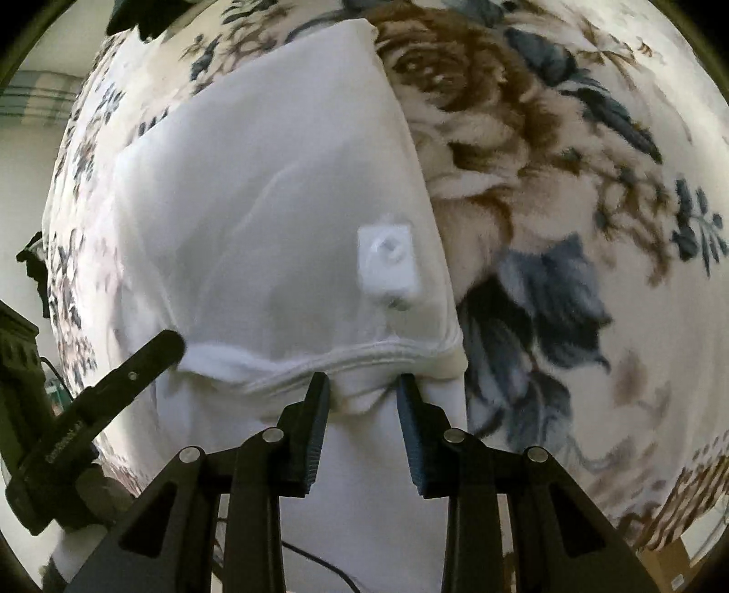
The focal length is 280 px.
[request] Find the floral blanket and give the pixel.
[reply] (570, 160)
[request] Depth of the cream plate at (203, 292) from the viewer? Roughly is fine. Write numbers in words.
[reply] No cream plate in this image.
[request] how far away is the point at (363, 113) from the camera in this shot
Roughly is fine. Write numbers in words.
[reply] Ten centimetres.
